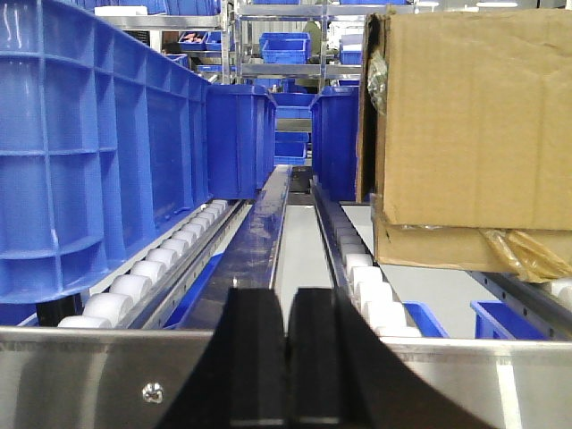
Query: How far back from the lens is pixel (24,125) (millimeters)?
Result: 229 millimeters
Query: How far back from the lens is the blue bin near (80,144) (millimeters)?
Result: 259 millimeters
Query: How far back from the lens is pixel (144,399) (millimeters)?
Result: 199 millimeters
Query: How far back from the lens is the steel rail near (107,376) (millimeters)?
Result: 197 millimeters
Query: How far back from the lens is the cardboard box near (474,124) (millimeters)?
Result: 322 millimeters
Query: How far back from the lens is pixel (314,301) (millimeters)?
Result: 106 millimeters
